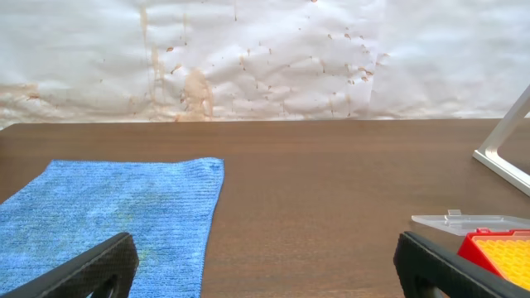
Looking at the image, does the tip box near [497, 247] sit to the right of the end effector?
Yep.
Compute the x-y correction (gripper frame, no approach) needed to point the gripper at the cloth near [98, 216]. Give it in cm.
Left 21.9 cm; down 15.6 cm.
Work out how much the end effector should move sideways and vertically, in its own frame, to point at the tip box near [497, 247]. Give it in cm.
Right 20.3 cm; down 10.8 cm.
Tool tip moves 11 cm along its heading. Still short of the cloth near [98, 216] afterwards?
Yep.
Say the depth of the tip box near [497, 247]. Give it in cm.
23.6 cm.
